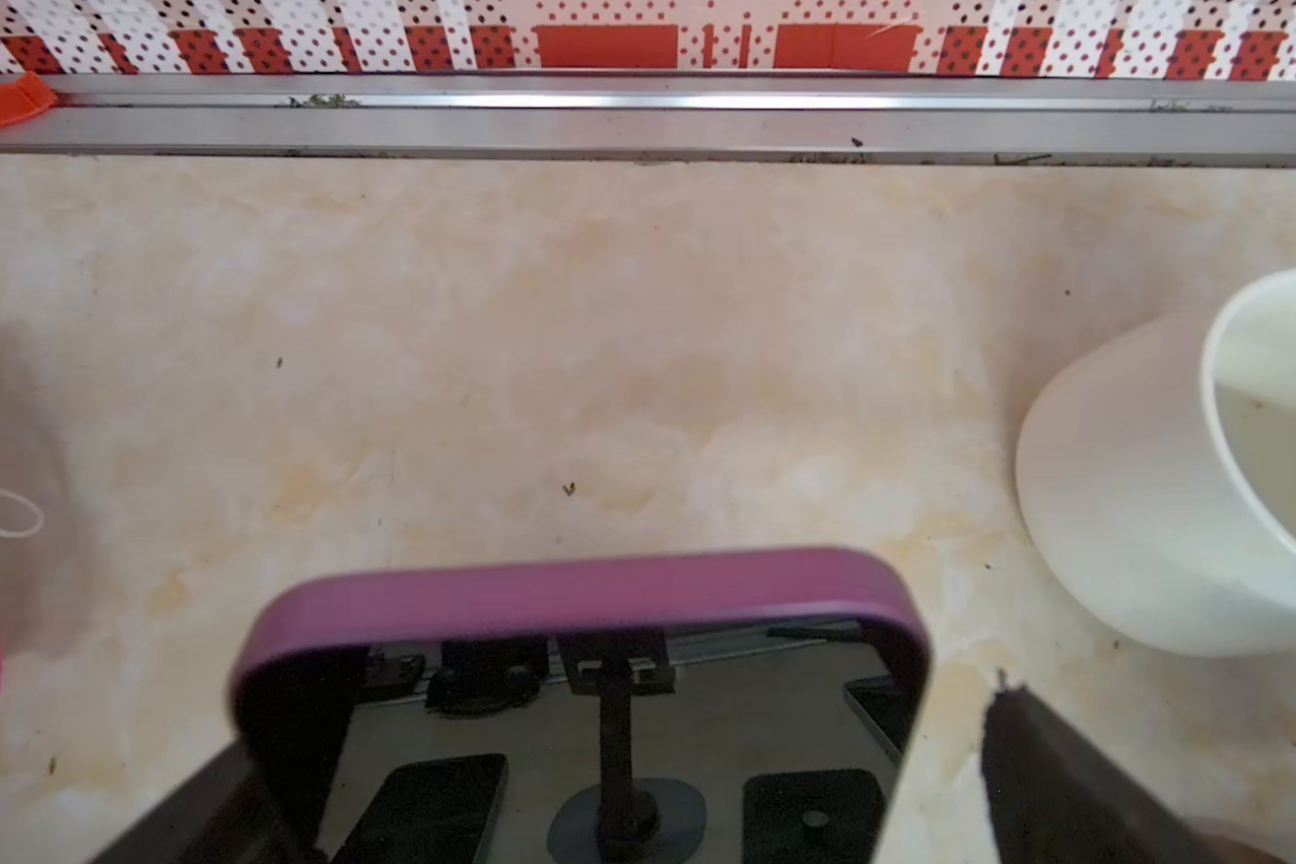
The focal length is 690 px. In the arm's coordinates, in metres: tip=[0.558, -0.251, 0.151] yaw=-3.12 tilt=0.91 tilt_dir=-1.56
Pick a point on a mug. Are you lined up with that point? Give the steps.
Mug: at (1281, 406)
Spot straight below the gripper: (640, 712)
Error right in the image ~ 0.204 m
Error up in the image ~ 0.082 m
Image right, in the arm's axes = (cos(yaw), sin(yaw)) = (cos(-3.12), sin(-3.12)) = (-1.000, -0.022)
Image up, in the arm's axes = (-sin(yaw), cos(yaw)) = (0.022, -1.000)
Move = error right * image right + error up * image up = 0.204 * (-1.000, -0.022) + 0.082 * (0.022, -1.000) = (-0.202, -0.086) m
New position = tip + move = (0.558, -0.251) + (-0.202, -0.086) = (0.356, -0.337) m
Length of the move = sqrt((-0.202)**2 + (-0.086)**2) = 0.220 m
Lined up (within 0.02 m)? 0.220 >= 0.02, so no
